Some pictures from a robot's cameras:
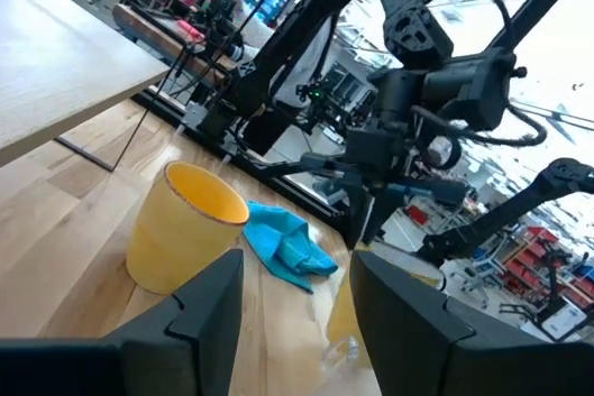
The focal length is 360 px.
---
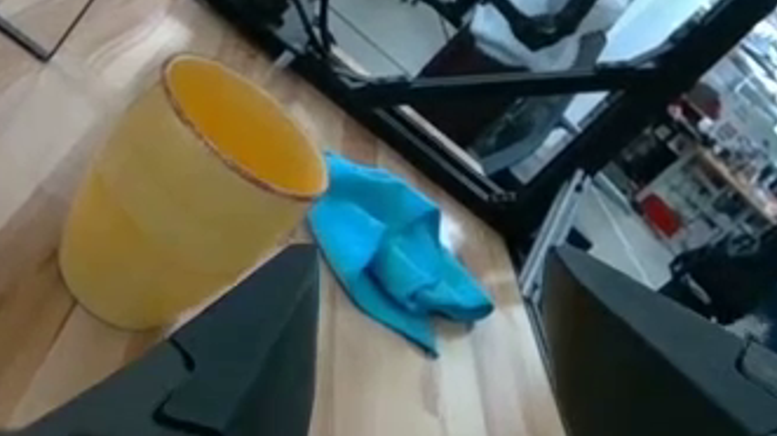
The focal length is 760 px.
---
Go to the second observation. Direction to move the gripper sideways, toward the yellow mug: left.
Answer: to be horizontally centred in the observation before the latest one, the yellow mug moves right.
